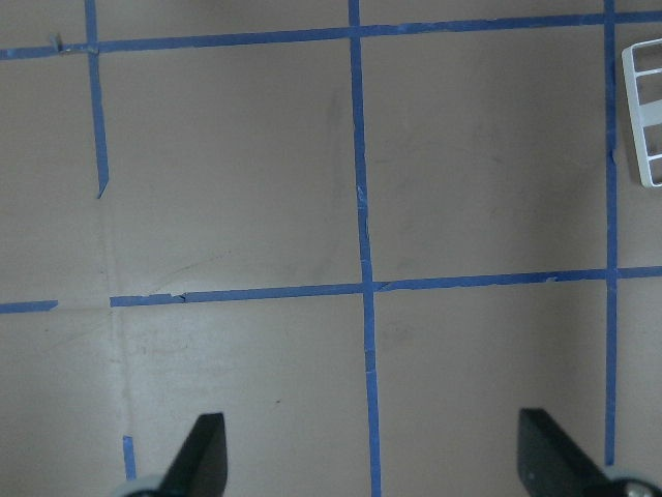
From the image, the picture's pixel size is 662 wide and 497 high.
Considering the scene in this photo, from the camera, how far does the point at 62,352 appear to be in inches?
18.59

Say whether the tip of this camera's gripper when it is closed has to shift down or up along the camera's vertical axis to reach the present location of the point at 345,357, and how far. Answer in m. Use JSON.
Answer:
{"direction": "down", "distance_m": 0.050}

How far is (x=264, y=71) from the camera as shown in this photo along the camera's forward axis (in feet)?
1.465

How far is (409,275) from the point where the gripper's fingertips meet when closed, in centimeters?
31.4

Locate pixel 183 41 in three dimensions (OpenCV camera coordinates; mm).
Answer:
(-138, -191, 443)

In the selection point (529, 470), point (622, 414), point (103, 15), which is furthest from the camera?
point (622, 414)

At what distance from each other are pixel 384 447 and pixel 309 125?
0.325 meters

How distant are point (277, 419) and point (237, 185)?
0.769ft

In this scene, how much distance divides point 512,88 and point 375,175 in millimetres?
150

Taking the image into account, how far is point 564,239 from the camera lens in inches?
18.26

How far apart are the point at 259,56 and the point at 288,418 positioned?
1.149ft

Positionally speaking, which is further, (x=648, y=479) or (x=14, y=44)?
(x=648, y=479)

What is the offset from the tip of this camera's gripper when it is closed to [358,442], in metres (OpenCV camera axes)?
(0.014, 0.137, 0.323)

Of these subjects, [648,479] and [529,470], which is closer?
[529,470]

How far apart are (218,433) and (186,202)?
352 millimetres

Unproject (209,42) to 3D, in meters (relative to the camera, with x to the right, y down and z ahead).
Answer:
(-0.114, -0.189, 0.443)

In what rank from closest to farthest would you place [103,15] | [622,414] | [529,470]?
[529,470], [103,15], [622,414]

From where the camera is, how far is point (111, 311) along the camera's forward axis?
468 mm

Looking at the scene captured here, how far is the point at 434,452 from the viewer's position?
48.5 cm

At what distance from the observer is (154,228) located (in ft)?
1.511

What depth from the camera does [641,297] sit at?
18.50 inches

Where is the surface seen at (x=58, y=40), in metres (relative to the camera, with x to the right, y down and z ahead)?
(-0.254, -0.192, 0.443)

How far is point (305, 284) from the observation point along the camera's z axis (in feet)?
1.532

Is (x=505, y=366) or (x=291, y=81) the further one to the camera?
(x=505, y=366)

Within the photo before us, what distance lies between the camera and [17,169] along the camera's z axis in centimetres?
45.4

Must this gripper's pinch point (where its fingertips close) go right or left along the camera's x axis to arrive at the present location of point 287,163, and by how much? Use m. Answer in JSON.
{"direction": "left", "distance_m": 0.055}

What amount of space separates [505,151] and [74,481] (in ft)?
1.765
